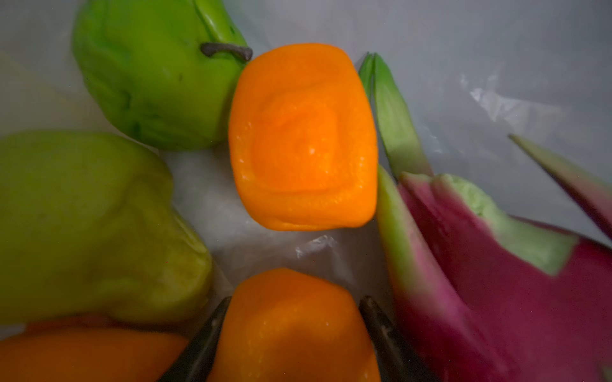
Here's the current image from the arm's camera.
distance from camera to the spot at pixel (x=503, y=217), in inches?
approximately 2.7 in
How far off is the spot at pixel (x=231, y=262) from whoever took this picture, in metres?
approximately 0.119 m
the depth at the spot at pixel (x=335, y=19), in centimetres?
approximately 15.6 cm
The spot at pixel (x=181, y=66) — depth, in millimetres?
approximately 80 mm
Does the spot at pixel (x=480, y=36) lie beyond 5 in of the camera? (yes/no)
yes
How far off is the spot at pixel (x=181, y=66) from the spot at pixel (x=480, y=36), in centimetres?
approximately 21.4 cm
